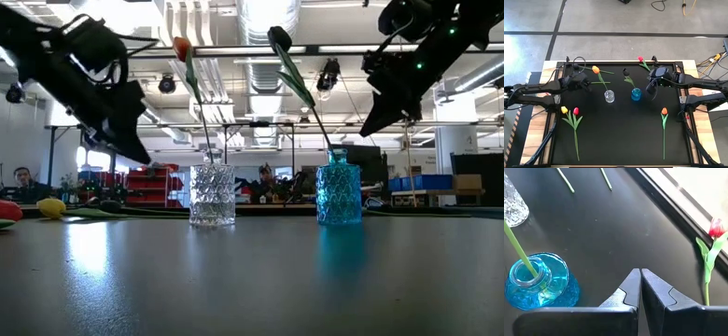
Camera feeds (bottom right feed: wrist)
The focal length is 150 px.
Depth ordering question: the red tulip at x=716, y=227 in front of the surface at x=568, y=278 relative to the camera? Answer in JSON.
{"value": false}

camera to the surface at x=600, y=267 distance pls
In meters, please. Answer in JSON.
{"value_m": 0.262}

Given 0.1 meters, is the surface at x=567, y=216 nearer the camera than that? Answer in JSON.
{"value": false}

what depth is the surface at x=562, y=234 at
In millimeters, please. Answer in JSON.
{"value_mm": 287}

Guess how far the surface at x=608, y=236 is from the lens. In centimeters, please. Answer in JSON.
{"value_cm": 29.2}

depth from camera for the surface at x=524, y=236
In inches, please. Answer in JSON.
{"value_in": 11.0}

